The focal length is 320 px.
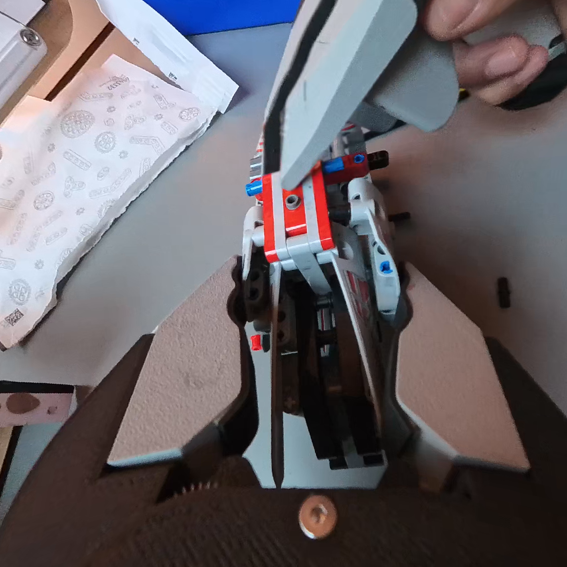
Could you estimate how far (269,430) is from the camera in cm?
18.0

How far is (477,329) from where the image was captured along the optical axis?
0.086m

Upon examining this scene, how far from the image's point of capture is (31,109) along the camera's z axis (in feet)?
1.319

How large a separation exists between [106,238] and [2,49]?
16.6 cm

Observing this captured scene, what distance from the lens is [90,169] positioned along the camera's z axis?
0.299 metres

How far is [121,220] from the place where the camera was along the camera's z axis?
288mm

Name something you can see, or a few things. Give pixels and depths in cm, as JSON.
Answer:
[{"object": "red-and-grey lego model", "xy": [303, 224], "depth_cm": 11.3}]

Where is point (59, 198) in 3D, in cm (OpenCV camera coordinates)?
(-18.5, -7.0, 29.8)

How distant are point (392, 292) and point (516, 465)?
0.066m

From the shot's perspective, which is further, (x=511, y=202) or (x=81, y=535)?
(x=511, y=202)

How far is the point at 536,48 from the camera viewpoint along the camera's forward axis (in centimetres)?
13.1

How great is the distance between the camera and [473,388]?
0.228ft

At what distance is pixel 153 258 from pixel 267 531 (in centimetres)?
23.8

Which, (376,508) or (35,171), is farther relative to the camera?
(35,171)

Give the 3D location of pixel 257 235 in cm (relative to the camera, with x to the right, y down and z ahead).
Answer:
(-0.8, -1.7, 12.0)

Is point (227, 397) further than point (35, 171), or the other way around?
point (35, 171)

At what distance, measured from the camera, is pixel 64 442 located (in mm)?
69

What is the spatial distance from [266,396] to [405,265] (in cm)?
11.5
